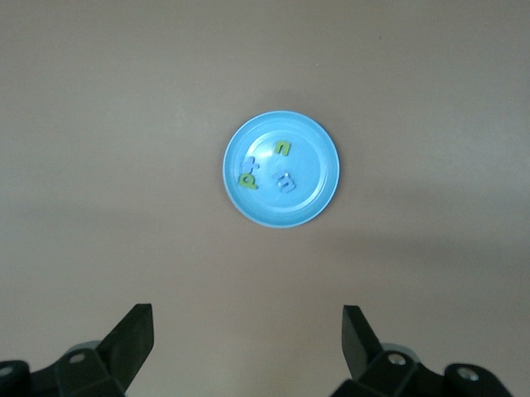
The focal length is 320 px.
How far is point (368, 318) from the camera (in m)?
0.589
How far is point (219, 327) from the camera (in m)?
0.626
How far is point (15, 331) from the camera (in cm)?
68.2
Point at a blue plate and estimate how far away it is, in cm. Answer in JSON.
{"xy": [280, 163], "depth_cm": 56.8}
